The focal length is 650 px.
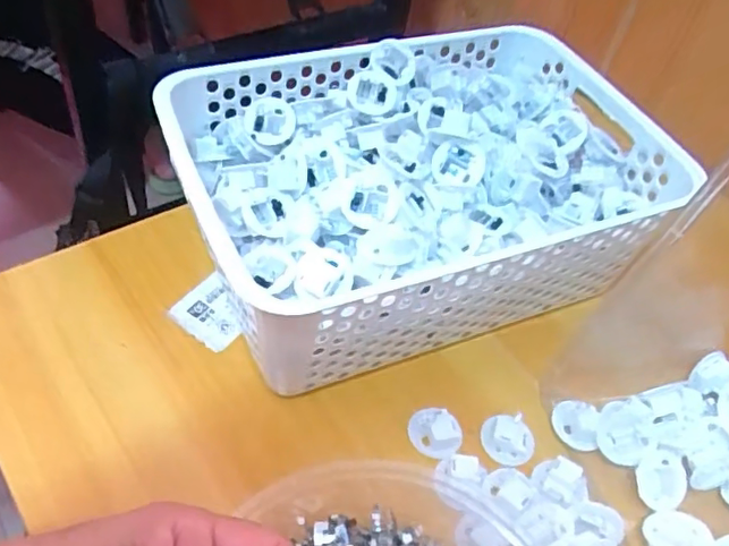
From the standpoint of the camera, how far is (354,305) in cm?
32.7

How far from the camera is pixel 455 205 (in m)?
0.40

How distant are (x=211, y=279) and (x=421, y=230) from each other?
0.527ft

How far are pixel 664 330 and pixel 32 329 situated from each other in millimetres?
418

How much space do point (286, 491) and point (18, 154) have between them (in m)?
1.06

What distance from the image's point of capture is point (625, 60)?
0.65m

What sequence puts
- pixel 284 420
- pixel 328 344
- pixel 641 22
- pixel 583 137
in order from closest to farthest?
1. pixel 328 344
2. pixel 284 420
3. pixel 583 137
4. pixel 641 22

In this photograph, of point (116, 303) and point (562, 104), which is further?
point (562, 104)

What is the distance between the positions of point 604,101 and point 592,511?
0.944 ft

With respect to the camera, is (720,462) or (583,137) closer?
(720,462)

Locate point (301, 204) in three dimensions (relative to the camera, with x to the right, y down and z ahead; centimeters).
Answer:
(-3.8, -4.1, 38.8)

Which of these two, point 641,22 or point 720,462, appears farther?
point 641,22

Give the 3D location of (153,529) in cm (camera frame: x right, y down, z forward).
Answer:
(-7.8, 9.5, 24.0)

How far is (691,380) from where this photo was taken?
0.42 meters

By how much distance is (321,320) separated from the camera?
12.98 inches

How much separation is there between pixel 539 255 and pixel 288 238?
144 mm

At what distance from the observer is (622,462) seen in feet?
1.28

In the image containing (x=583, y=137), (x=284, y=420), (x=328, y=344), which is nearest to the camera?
(x=328, y=344)

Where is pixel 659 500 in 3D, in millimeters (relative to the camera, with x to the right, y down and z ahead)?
(166, 128, 369)

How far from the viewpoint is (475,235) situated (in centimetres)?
38.2

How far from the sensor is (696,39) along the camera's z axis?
0.60 metres

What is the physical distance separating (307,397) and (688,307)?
269 mm

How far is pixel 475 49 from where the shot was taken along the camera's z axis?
19.93 inches
